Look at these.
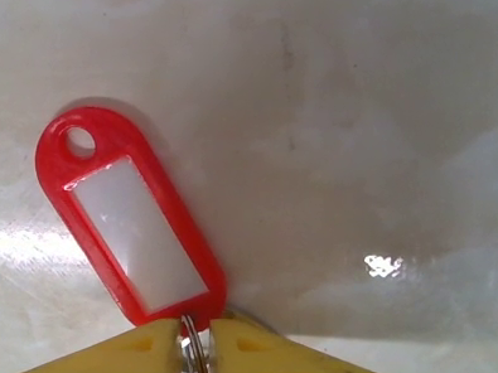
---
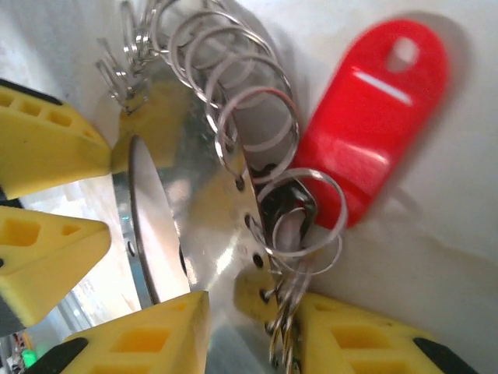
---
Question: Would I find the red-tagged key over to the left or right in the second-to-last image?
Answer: left

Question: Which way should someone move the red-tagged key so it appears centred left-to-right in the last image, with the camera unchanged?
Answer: left

